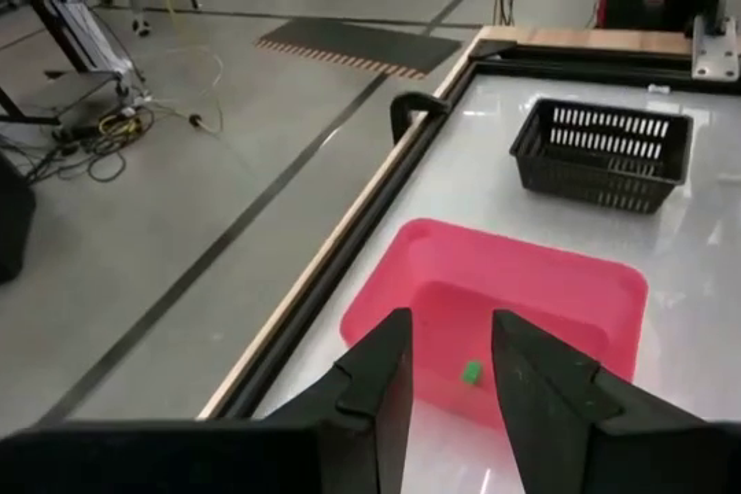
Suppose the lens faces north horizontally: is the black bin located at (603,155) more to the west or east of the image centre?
east

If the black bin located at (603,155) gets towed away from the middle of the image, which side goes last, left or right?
left

